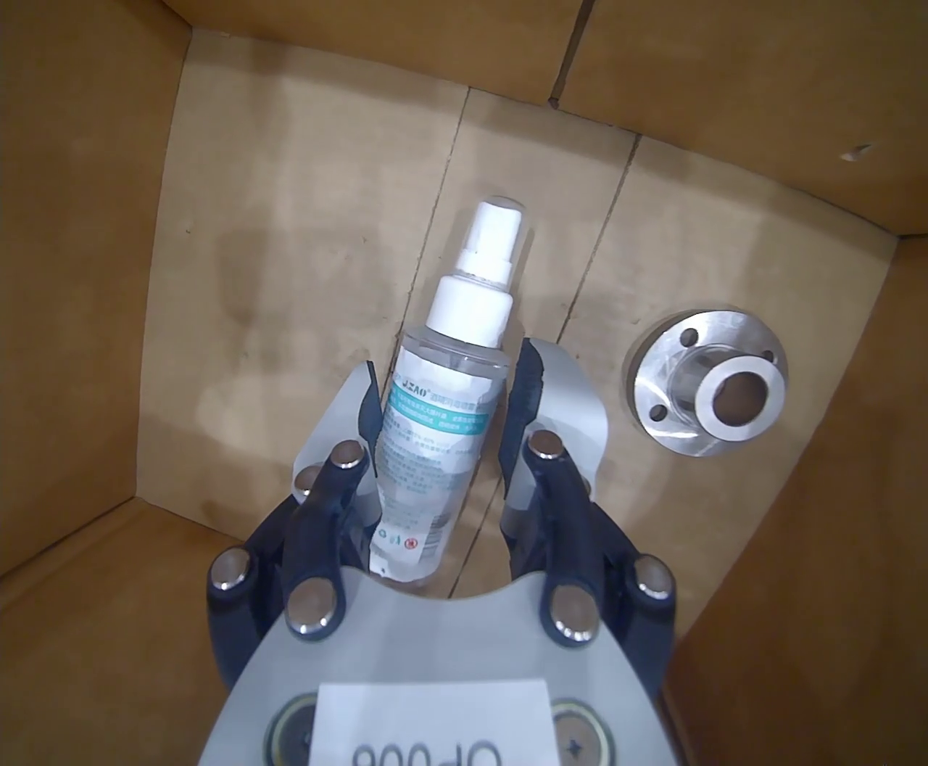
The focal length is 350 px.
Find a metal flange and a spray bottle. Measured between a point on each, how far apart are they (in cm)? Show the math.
Metal flange: at (661, 361), depth: about 12.6 cm
Spray bottle: at (469, 304), depth: about 10.7 cm
Offset in the image plane: about 7.5 cm
Depth offset = 12.6 - 10.7 = 1.9 cm
Distance = sqrt(offset in the image plane^2 + depth offset^2) = sqrt(7.5^2 + 1.9^2) = 7.7 cm
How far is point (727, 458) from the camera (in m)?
0.14
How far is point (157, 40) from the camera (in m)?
0.12
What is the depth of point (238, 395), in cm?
16.0
